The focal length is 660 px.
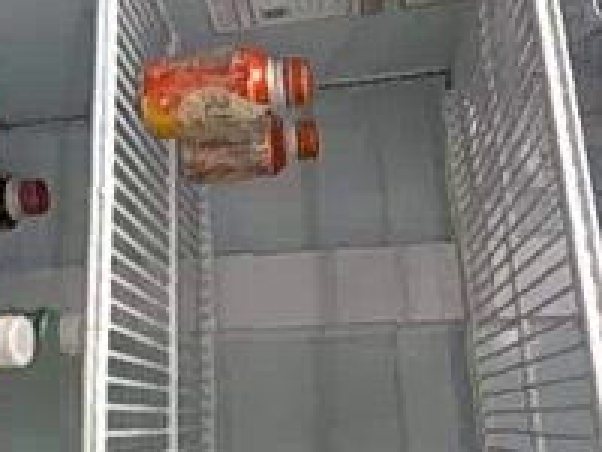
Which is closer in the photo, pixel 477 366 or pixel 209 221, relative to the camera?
pixel 477 366

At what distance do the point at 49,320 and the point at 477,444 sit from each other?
44.8 cm

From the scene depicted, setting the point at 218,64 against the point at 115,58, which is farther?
the point at 218,64

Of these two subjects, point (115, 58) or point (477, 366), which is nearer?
point (115, 58)

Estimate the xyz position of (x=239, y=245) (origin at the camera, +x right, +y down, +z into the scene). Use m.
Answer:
(-0.075, 0.023, 0.771)

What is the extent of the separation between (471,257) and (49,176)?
1.632 feet

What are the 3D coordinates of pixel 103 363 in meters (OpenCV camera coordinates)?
(-0.120, 0.083, 0.380)

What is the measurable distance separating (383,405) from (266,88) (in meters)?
0.379

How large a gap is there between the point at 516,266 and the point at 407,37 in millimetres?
276

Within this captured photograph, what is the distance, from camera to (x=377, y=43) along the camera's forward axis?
0.710 metres

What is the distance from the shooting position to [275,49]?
703 mm

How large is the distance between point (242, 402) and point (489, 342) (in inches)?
10.30

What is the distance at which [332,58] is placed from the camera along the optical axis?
2.385 ft

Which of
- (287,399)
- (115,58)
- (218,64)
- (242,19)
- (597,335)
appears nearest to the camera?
(597,335)

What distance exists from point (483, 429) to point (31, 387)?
1.629ft

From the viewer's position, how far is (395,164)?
30.97 inches

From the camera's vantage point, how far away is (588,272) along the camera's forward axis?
38.6 centimetres

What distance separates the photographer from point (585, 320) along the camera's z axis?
1.244 feet

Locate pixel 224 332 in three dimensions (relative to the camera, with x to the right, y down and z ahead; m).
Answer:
(-0.089, 0.122, 0.736)

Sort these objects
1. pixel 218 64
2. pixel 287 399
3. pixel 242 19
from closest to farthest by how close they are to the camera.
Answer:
pixel 218 64 < pixel 242 19 < pixel 287 399

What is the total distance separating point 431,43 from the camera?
720 millimetres

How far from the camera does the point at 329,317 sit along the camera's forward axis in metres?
0.730

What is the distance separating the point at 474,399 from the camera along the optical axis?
0.708m
